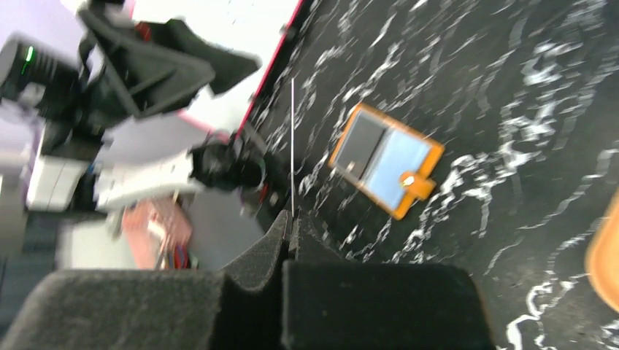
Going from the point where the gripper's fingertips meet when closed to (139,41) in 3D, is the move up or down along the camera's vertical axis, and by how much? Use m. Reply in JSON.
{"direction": "up", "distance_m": 0.135}

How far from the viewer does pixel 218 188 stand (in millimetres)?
581

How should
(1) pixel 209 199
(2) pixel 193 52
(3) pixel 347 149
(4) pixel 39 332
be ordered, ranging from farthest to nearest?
(1) pixel 209 199, (3) pixel 347 149, (2) pixel 193 52, (4) pixel 39 332

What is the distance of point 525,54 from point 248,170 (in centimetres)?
45.9

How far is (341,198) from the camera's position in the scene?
49.3 centimetres

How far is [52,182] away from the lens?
0.459 meters

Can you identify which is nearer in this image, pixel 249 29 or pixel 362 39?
pixel 362 39

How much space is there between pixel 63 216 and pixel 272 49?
19.22 inches

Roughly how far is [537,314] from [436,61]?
11.79 inches

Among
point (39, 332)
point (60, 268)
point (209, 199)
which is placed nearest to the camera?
point (39, 332)

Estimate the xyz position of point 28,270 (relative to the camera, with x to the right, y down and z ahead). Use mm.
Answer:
(-1912, 628, 2123)

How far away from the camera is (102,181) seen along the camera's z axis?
56.5 cm

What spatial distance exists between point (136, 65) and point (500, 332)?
1.404 ft

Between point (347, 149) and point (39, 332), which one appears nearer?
point (39, 332)

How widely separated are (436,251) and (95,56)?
1.403 feet

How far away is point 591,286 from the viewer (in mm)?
267

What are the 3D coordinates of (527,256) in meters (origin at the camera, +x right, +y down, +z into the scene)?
(0.210, 0.076, 0.303)

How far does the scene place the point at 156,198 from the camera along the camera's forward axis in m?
0.970

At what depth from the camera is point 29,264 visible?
85.32 inches

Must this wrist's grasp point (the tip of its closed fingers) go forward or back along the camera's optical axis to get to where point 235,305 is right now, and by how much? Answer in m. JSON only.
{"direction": "back", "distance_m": 0.106}

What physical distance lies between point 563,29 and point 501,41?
5.4cm

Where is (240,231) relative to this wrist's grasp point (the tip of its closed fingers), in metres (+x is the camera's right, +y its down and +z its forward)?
(-0.148, 0.102, 0.560)

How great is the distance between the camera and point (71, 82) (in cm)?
31.8

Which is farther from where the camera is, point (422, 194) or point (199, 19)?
point (199, 19)

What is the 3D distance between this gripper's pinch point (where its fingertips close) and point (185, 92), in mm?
189

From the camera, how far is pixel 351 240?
0.467 meters

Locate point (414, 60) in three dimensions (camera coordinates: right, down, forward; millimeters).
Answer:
(140, -157, 421)
